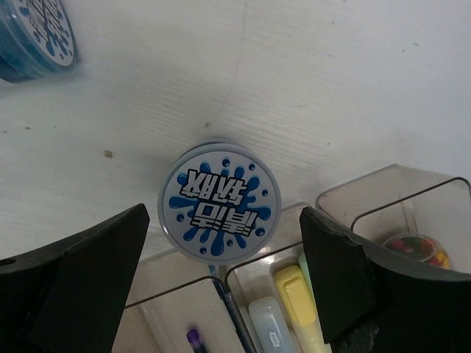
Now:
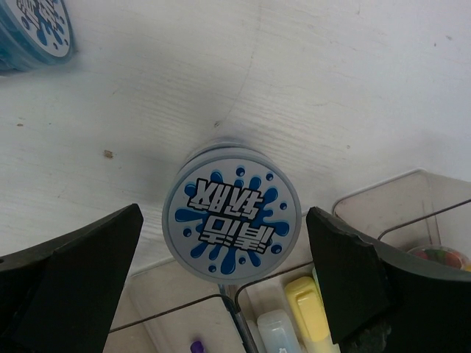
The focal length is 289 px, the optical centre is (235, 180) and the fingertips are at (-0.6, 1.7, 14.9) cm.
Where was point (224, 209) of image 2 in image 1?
[212, 196]
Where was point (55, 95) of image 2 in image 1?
[60, 101]
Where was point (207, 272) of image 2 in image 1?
[199, 254]
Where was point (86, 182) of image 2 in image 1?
[88, 180]
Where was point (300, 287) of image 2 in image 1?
[288, 274]
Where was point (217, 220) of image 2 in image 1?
[206, 207]
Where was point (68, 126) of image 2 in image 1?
[72, 128]
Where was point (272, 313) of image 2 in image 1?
[262, 300]
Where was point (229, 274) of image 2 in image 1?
[219, 255]
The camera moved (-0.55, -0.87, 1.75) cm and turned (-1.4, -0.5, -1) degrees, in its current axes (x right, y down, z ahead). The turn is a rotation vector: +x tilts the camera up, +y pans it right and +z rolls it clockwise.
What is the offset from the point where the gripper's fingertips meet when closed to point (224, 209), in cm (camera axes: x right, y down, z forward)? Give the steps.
Match in image 1: (212, 196)
Lens distortion: small
Without the rotation = (212, 196) rotated by (1.4, 0.5, 1) degrees = (214, 189)
Disparity in y = 189 - 209 = -20 px
Pixels from centre = 189 - 180 = 9 px
Depth = (focal length * move down - pixels from centre * move ahead) / disparity = (289 * (-0.87) - 9 * 1.75) / (-20) = (-251.43 - 15.75) / (-20) = -267.18 / (-20) = 13.4 cm
Right of the camera = (x - centre x) * depth / focal length = (224 - 235) * 13.4 / 289 = -0.5 cm
Down from the camera = (y - centre y) * depth / focal length = (209 - 180) * 13.4 / 289 = 1.3 cm
Offset = (right, down, depth) - fingertips = (-0.5, 1.3, 13.4) - (-0.6, 1.7, 14.9) = (0.1, -0.4, -1.5) cm
If I closed now, would that point be between the fingertips? maybe
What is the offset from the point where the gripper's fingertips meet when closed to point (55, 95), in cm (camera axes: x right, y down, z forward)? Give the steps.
Match in image 1: (60, 101)
Lens distortion: small
Without the rotation = (60, 101) rotated by (1.4, 0.5, 1) degrees = (64, 91)
Disparity in x = 64 - 55 = 9 px, too small to triangulate
Depth: about 17.6 cm
Right of the camera = (x - centre x) * depth / focal length = (55 - 235) * 17.6 / 289 = -11.0 cm
Down from the camera = (y - centre y) * depth / focal length = (95 - 180) * 17.6 / 289 = -5.2 cm
Offset = (right, down, depth) - fingertips = (-11.0, -5.2, 17.6) - (-0.6, 1.7, 14.9) = (-10.4, -6.9, 2.7) cm
If I closed now, would that point be between the fingertips? no
